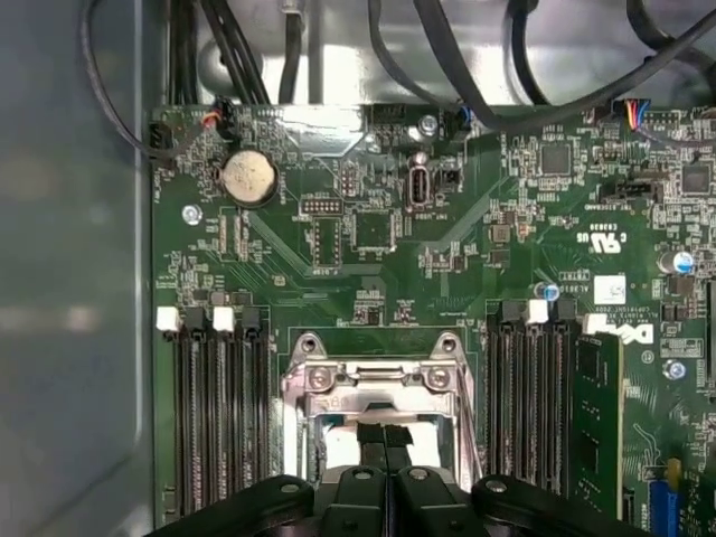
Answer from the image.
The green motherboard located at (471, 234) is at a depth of 18 centimetres.
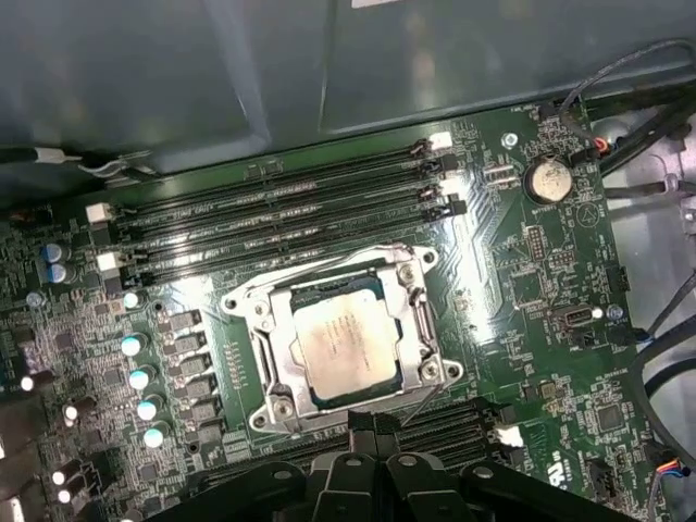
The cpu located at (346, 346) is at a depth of 20 centimetres.
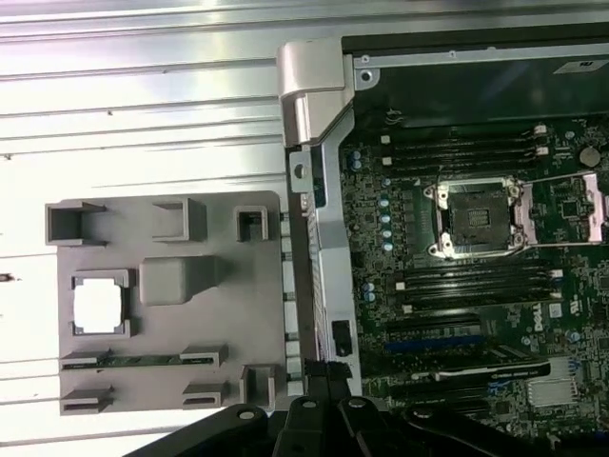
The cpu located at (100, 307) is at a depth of 35 centimetres.
